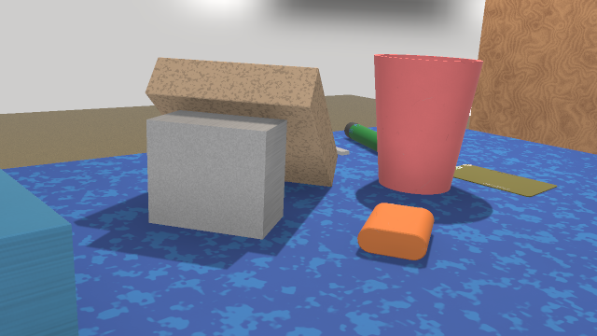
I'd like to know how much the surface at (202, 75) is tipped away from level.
51 deg.
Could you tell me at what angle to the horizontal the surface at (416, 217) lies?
1 deg.
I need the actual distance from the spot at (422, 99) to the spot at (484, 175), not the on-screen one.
5.1 inches.
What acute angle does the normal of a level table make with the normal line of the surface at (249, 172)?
90 deg.
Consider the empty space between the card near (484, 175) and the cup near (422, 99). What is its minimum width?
0.7 inches.
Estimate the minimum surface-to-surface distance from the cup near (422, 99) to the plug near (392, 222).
2.3 inches.
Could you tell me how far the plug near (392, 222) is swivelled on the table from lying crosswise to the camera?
72 deg.
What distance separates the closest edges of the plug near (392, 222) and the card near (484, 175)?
4.6 inches.
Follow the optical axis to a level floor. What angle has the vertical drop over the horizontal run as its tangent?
15 deg.
